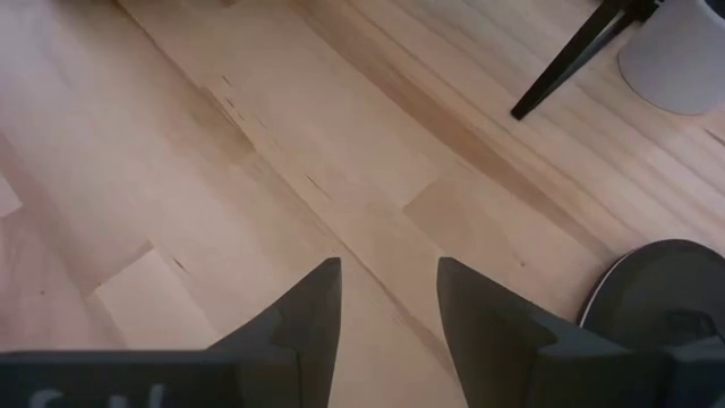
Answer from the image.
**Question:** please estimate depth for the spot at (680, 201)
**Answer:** 281 mm.

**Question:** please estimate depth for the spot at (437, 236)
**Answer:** 251 mm.

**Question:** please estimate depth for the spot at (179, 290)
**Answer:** 220 mm.

